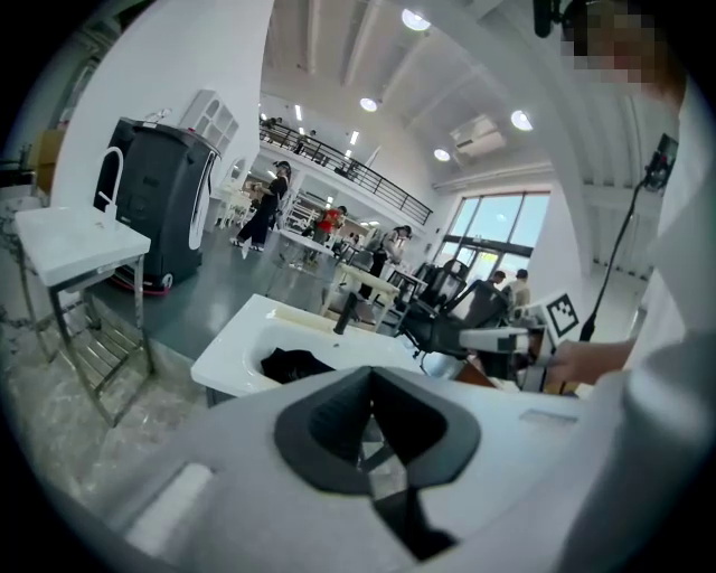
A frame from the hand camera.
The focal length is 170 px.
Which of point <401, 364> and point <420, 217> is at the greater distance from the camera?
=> Point <420, 217>.
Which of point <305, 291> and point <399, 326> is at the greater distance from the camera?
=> Point <305, 291>.
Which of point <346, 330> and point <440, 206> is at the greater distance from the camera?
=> Point <440, 206>.
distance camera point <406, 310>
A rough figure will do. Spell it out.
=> One hundred forty-two centimetres.
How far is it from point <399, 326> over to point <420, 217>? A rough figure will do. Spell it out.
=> Six hundred fifty-nine centimetres.
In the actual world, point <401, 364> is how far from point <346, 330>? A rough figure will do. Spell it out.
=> Twenty-seven centimetres.
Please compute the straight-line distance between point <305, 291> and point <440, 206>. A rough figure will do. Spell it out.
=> Six hundred seventy-one centimetres.
